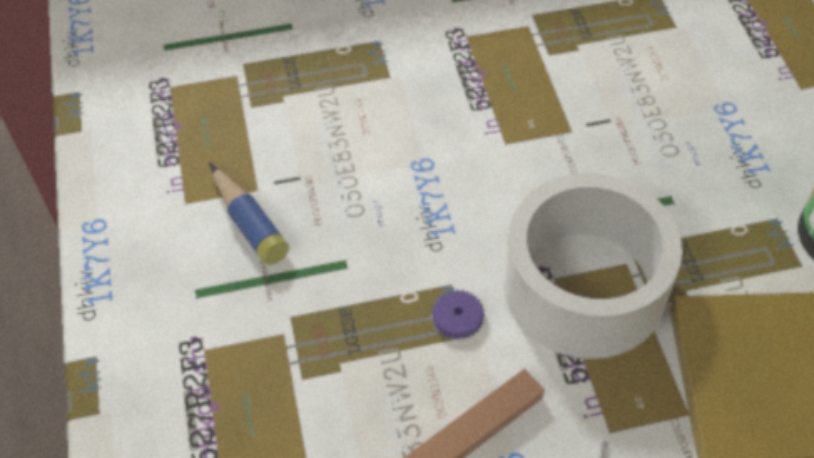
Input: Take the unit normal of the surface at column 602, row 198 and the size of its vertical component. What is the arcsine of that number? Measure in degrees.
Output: Around 0 degrees
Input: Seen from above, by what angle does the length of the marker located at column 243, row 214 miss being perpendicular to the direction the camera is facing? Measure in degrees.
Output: Around 56 degrees
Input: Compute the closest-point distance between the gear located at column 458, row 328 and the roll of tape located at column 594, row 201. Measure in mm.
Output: Around 15 mm
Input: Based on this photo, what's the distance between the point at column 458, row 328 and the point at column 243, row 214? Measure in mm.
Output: Around 148 mm
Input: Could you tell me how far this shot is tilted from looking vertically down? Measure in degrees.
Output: Around 35 degrees
